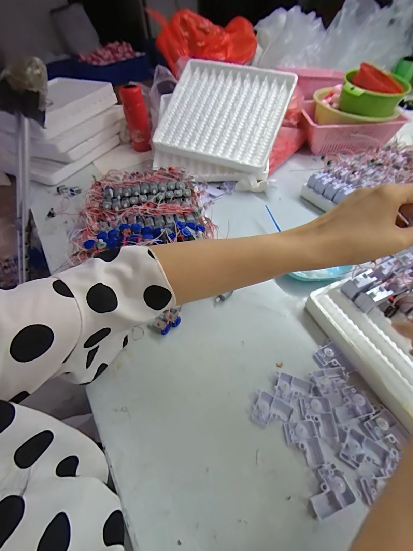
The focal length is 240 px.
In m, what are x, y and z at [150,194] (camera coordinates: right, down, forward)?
(-0.124, -0.180, 0.539)

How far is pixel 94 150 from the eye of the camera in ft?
2.61

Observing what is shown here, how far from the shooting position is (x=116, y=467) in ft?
0.96

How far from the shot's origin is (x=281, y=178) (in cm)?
67.9

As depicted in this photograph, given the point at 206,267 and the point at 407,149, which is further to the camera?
the point at 407,149

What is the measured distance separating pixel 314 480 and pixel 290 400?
81 millimetres

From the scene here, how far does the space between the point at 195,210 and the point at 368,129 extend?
560 mm

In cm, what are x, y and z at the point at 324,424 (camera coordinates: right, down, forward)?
(14.8, 18.7, 30.7)

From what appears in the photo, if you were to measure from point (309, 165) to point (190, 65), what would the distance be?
1.499ft

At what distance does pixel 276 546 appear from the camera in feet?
0.79

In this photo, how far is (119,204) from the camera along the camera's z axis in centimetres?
54.2

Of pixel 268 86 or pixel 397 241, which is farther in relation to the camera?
pixel 268 86

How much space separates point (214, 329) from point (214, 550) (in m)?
0.24

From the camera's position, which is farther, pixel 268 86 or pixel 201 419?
pixel 268 86

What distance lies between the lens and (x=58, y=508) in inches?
8.68

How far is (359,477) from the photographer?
0.897 feet

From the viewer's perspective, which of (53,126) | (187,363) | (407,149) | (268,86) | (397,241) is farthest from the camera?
(53,126)

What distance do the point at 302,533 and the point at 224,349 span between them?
208 mm

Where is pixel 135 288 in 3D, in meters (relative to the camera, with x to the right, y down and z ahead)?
(-0.078, 0.015, 0.266)

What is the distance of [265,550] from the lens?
241 millimetres

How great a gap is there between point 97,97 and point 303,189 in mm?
736

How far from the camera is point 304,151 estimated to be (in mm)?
769

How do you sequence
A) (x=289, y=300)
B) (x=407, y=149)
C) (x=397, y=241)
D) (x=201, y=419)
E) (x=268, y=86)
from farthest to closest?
1. (x=268, y=86)
2. (x=407, y=149)
3. (x=289, y=300)
4. (x=201, y=419)
5. (x=397, y=241)
